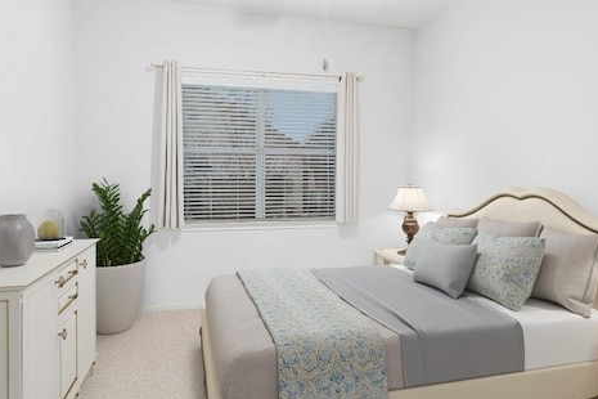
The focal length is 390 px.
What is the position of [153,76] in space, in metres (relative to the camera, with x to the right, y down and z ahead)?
(-1.43, -1.20, 3.72)

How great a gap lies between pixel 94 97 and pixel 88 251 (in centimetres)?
190

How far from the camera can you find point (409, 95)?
4601 mm

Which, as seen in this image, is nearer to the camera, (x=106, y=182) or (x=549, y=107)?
(x=549, y=107)

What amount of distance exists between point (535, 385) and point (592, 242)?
902 mm

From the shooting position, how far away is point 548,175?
300 cm

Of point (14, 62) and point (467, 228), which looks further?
point (467, 228)

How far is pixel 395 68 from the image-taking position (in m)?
4.54

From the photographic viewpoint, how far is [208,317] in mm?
2346

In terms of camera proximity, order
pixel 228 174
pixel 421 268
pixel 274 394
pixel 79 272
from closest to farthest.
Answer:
pixel 274 394, pixel 79 272, pixel 421 268, pixel 228 174

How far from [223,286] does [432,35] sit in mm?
3426

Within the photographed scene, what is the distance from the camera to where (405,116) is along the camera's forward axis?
181 inches

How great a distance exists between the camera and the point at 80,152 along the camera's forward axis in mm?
3522

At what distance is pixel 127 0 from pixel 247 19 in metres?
1.16

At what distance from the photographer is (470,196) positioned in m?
3.71

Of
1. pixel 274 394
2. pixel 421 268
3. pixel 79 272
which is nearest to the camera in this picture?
pixel 274 394

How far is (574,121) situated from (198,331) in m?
3.21

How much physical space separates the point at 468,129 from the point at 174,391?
10.7ft

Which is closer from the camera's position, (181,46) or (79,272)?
(79,272)

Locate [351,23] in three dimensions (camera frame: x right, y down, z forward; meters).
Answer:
(0.55, -1.90, 4.35)

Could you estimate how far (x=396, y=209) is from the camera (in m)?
3.84

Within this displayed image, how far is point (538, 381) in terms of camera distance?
2013 millimetres

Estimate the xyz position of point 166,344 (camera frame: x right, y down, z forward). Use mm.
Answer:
(-1064, 1156, 2971)
